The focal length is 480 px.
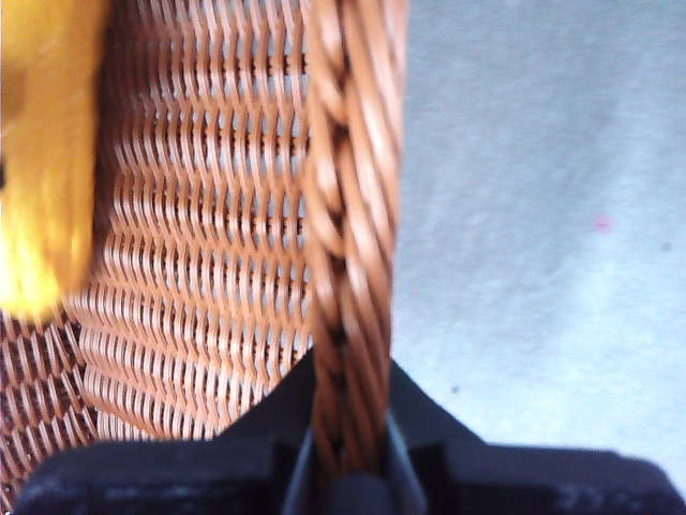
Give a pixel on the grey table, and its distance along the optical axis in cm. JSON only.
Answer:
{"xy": [536, 216], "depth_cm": 29.4}

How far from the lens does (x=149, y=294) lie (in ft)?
0.659

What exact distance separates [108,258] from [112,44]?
8.7 cm

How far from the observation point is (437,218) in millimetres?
303

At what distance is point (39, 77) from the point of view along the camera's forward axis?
0.592 feet

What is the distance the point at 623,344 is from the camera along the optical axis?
29.5cm

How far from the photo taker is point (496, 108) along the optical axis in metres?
0.289

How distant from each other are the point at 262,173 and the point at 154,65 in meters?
0.062

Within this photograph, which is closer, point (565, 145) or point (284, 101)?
point (284, 101)

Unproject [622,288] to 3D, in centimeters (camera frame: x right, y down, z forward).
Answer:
(16.3, 1.9, 29.2)

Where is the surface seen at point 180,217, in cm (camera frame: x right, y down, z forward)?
(-6.7, -1.5, 18.9)

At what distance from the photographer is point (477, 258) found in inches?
11.92

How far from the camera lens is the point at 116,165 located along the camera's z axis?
200 mm

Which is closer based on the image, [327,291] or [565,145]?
[327,291]

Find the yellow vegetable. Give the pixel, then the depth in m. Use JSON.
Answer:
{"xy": [48, 160], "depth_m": 0.187}

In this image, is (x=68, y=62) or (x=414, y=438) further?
(x=68, y=62)

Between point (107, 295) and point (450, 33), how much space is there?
23.5 cm

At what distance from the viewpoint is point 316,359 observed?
0.087m

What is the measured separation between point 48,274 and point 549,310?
0.267m
